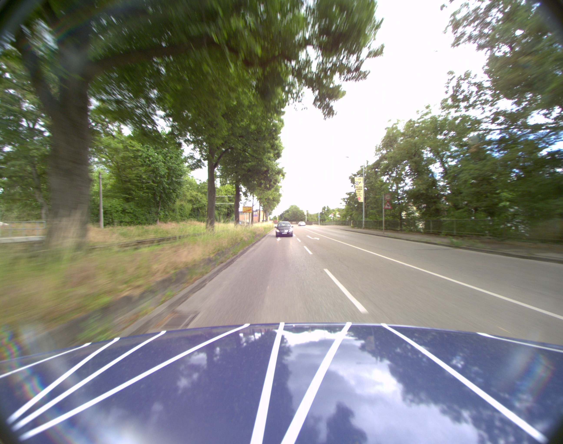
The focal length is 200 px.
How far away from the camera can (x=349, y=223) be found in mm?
43089

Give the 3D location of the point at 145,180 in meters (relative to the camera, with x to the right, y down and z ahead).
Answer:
(-15.89, -5.11, 22.96)

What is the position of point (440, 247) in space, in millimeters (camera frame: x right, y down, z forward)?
(8526, 1271, 10702)

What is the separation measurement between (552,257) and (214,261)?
39.0ft

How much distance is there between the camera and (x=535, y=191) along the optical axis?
32.1 feet

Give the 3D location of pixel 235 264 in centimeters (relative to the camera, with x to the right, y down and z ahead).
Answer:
(-189, 163, 800)

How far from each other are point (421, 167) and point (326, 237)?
9813 millimetres

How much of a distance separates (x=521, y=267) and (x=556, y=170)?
6798 mm

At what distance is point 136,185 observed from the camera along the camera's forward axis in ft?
86.2

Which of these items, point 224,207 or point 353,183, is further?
point 224,207

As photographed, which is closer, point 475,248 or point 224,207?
point 475,248

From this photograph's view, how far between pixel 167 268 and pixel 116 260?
99 cm

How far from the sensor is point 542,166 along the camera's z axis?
9316 mm

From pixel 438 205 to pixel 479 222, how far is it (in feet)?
14.8

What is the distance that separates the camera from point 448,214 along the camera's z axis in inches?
633

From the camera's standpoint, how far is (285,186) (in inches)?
1468

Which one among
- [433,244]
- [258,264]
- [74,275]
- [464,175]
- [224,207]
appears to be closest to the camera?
[74,275]

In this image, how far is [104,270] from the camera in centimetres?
366

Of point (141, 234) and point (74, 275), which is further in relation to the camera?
point (141, 234)

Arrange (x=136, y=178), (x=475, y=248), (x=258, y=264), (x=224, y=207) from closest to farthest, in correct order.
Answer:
(x=258, y=264)
(x=475, y=248)
(x=136, y=178)
(x=224, y=207)

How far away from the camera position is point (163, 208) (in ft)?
95.4

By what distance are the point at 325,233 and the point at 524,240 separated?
1554 centimetres

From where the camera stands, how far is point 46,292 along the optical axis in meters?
2.53
